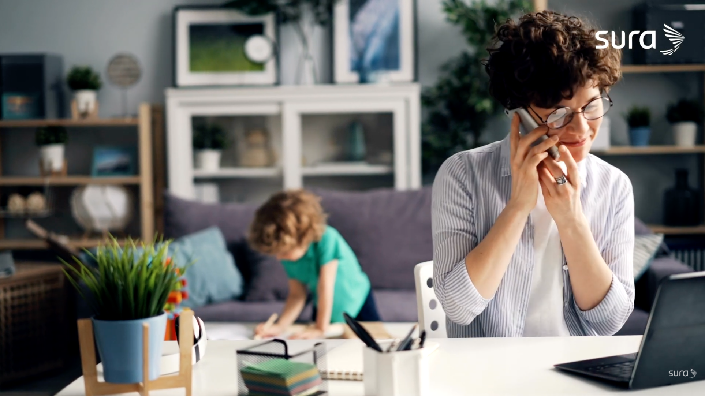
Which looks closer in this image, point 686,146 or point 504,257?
point 504,257

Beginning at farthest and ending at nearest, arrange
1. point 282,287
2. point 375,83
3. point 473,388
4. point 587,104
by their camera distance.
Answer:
point 375,83 > point 282,287 > point 587,104 > point 473,388

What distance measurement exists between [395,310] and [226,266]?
0.81m

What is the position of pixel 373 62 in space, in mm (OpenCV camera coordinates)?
(116, -744, 3762)

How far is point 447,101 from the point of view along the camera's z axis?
380cm

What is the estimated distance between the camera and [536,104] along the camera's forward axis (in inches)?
51.2

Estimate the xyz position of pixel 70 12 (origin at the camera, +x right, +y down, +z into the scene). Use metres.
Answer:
(-1.65, -1.09, 4.00)

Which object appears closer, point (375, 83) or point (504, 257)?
point (504, 257)

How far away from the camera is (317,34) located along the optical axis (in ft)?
12.8

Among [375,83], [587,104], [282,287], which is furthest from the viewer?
[375,83]

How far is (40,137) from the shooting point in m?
3.74

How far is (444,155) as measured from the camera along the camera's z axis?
3756 millimetres

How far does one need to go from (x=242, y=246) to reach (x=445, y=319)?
6.06ft

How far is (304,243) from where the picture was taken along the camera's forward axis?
7.83 ft

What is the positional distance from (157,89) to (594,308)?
3.22 metres

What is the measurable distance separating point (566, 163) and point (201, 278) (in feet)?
6.72

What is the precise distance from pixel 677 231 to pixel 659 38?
1017 mm

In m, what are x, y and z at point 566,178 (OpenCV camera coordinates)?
(0.41, -0.04, 1.31)

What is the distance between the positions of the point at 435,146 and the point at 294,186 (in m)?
0.79

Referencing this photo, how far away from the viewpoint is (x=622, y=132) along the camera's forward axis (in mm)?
3863

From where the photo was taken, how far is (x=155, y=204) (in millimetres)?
3895

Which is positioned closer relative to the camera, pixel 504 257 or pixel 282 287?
pixel 504 257

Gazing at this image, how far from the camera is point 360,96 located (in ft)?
11.9
